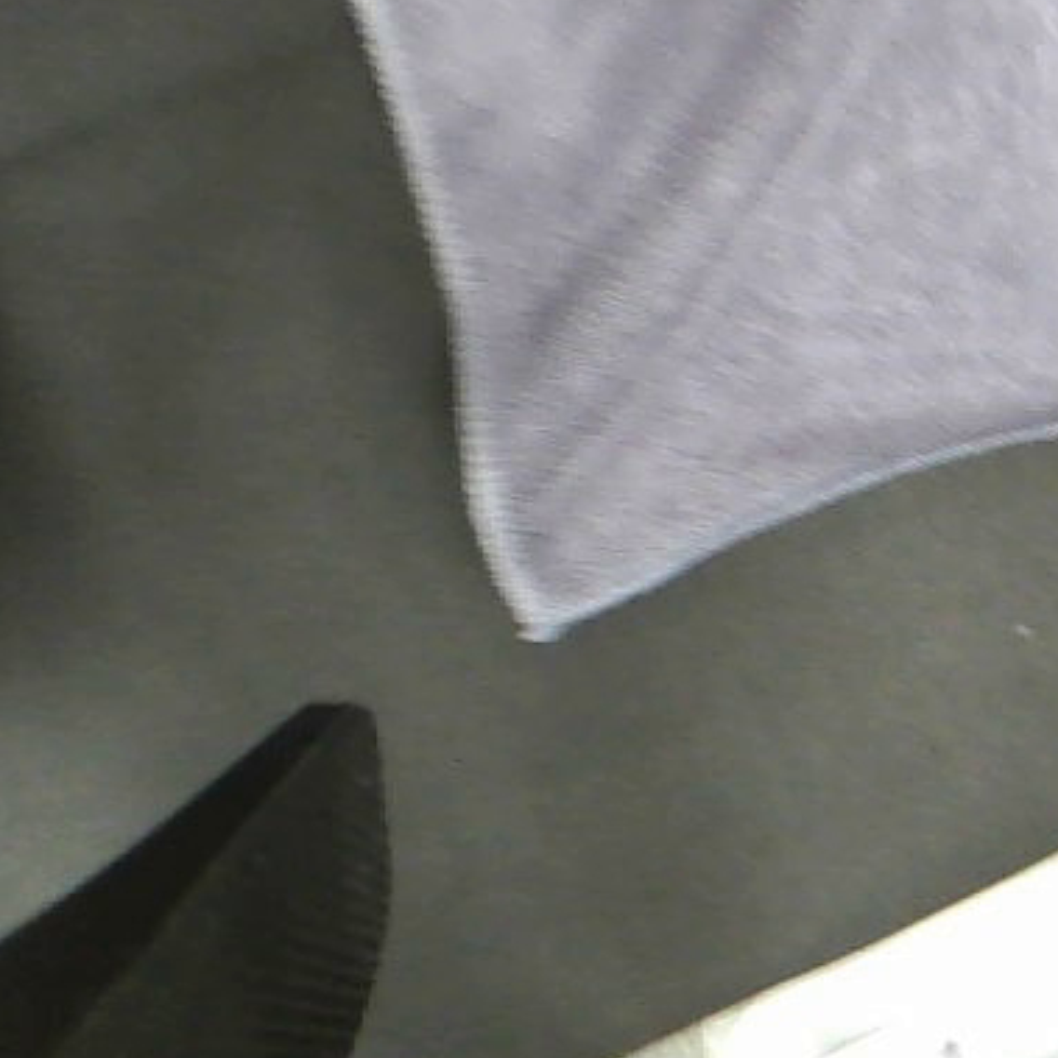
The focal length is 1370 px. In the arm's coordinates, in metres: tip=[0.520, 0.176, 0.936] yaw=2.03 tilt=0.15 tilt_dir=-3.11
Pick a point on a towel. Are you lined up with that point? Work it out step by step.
Towel: pixel (1014, 157)
Spot straight below the gripper: (658, 371)
Error right in the image ≈ 0.080 m
Error up in the image ≈ 0.050 m
Image right, in the arm's axes = (cos(yaw), sin(yaw)) = (cos(2.03), sin(2.03)) = (-0.443, 0.896)
Image up, in the arm's axes = (-sin(yaw), cos(yaw)) = (-0.896, -0.443)
Move = error right × image right + error up × image up = 0.080 × (-0.443, 0.896) + 0.050 × (-0.896, -0.443) = (-0.080, 0.050) m
Target = tip + move = (0.520, 0.176) + (-0.080, 0.050) = (0.440, 0.226) m
Distance to move = √((-0.080)² + 0.050²) = 0.094 m
Lined up (within 0.02 m)? 0.094 ≥ 0.02, so no
